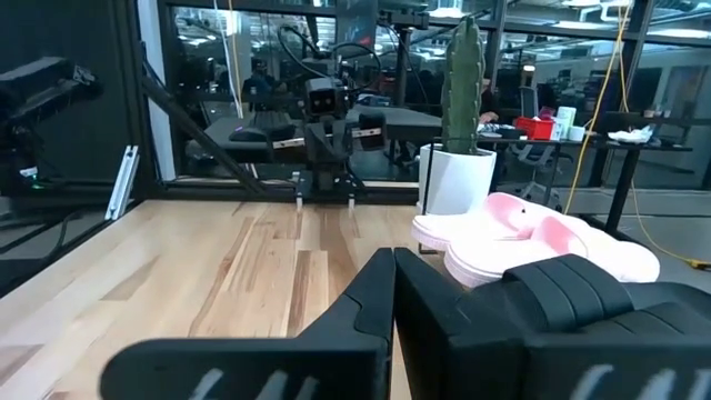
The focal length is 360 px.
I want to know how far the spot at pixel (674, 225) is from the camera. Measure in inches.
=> Approximately 132.7 inches.
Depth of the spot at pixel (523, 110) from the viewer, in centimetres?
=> Approximately 311.8 centimetres.
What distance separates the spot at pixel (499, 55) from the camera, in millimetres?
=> Approximately 3642 millimetres.
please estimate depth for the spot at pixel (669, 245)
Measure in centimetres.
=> Approximately 291.2 centimetres.
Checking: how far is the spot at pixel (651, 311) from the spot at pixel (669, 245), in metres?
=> Approximately 3.517 metres.
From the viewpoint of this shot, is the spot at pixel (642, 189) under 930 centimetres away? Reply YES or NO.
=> YES.
